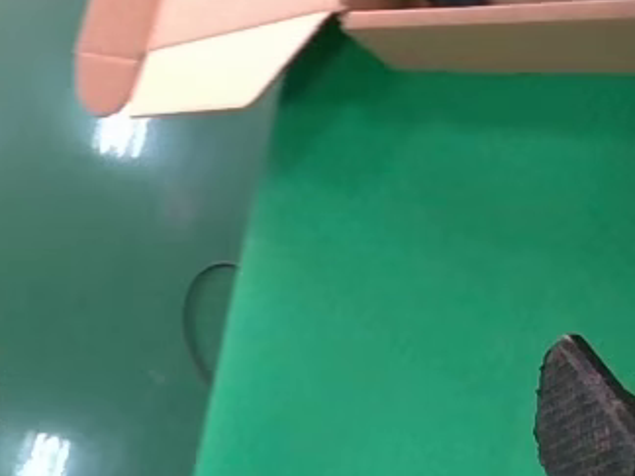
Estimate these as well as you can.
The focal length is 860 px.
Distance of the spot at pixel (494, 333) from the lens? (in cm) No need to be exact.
approx. 35 cm
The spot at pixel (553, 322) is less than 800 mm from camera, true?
yep
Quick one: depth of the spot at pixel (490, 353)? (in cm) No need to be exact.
approx. 34 cm
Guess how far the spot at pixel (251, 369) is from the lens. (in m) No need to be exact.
approx. 0.40 m
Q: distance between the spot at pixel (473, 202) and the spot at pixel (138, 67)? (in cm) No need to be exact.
approx. 22 cm
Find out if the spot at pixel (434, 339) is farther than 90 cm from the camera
nope
